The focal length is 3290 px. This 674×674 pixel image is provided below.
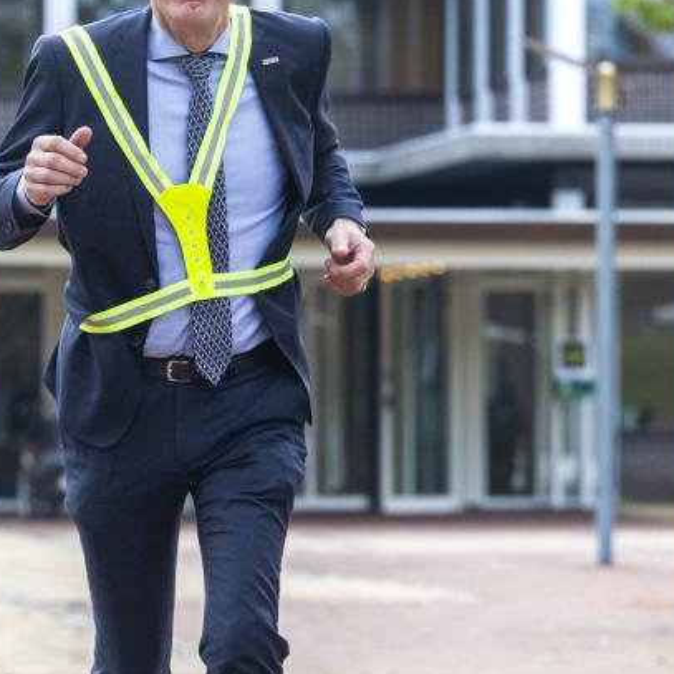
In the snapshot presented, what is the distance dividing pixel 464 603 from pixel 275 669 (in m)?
14.0

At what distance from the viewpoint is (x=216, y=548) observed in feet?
18.7

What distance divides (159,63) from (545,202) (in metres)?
32.9

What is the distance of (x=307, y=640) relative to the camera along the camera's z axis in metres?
16.3

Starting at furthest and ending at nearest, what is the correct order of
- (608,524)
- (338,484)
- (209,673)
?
(338,484)
(608,524)
(209,673)

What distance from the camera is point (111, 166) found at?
5759 millimetres

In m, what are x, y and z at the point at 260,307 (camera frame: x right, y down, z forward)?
(-0.13, -0.05, 5.76)

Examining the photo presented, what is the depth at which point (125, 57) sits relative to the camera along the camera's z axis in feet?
19.1

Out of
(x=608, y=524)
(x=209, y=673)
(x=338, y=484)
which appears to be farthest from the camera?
(x=338, y=484)

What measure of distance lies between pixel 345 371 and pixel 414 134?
5.36 metres

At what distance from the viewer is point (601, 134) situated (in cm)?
2335

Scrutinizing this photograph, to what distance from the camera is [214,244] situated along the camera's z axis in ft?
18.9

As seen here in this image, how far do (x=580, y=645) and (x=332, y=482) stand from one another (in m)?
20.0

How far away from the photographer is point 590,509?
37.0 metres

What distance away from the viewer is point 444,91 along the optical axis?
40451 mm

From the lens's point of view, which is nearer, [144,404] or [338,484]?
[144,404]

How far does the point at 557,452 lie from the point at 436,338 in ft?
6.39

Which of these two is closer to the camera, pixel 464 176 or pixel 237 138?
pixel 237 138

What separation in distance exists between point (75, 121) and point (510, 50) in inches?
1287

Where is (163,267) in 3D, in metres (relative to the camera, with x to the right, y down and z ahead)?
(-0.30, -0.12, 5.76)

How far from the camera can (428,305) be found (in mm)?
36177

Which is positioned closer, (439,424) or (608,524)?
(608,524)

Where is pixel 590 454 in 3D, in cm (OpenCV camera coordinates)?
(282, 131, 3663)
